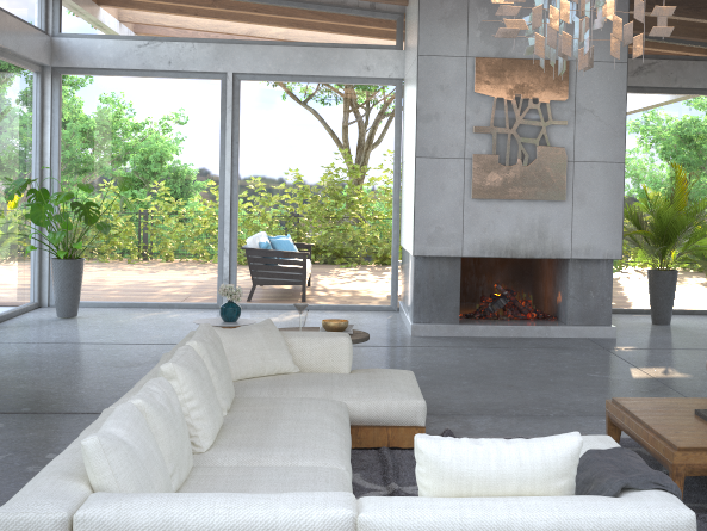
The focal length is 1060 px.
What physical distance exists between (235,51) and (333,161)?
1651 mm

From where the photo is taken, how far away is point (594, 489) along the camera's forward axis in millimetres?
3147

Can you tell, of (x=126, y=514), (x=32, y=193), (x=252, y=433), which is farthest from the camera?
(x=32, y=193)

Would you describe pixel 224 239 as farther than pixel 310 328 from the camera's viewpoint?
Yes

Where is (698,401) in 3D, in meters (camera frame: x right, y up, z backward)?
(1.74, -0.69, -5.27)

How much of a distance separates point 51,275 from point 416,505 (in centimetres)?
881

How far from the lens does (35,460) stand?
5462 millimetres

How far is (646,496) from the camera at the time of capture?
9.86 ft

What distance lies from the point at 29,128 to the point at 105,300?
2073 millimetres

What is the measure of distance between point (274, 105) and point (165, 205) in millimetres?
1682

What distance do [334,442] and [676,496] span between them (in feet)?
6.04

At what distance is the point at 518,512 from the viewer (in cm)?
291

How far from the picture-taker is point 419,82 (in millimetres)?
9979

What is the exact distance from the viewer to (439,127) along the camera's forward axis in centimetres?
1001

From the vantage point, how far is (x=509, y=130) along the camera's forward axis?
9987mm

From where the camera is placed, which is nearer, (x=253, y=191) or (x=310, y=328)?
(x=310, y=328)

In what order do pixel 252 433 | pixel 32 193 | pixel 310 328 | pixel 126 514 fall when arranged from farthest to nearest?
pixel 32 193, pixel 310 328, pixel 252 433, pixel 126 514

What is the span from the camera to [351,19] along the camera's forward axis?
12.1 meters

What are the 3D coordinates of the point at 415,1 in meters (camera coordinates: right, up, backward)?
(0.61, 2.61, -10.35)

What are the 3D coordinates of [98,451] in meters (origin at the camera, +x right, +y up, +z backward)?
(-0.72, -0.53, -3.10)

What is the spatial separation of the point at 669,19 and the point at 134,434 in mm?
9771

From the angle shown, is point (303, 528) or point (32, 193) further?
point (32, 193)

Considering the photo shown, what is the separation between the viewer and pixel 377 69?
1204 centimetres
